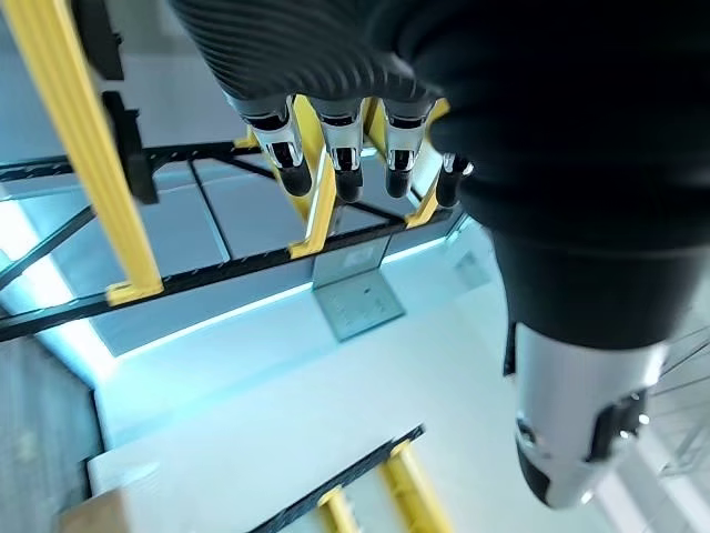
Operator: If you stretched a string from the spot at pixel (x=599, y=469) straight to the spot at pixel (x=643, y=302), how long would it be? I need it in meters. Tell me briefly.
Robot: About 0.071 meters apart.
Operator: Let me know the depth of the spot at pixel (x=352, y=169). I need it in meters. Tell me briefly.
Robot: The depth is 0.186 meters.
Operator: I'd like the distance from the camera to the spot at pixel (x=475, y=192). I need it in meters. Tell me briefly.
Robot: Estimated at 0.067 meters.
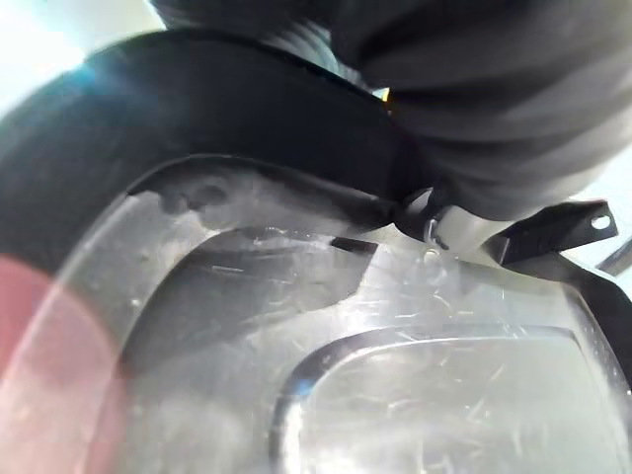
Operator: If you stretched a string from the spot at pixel (x=282, y=70) straight to the spot at pixel (x=87, y=360), how long would it be? I need it in meters. Tell me briefly.
Robot: About 0.136 meters apart.
Operator: Let me know the depth of the spot at pixel (x=282, y=70). I need it in meters. Tell me briefly.
Robot: The depth is 0.106 meters.
Operator: I'd like the distance from the camera to the spot at pixel (x=30, y=339). I need it in meters. Tell me briefly.
Robot: Estimated at 0.114 meters.
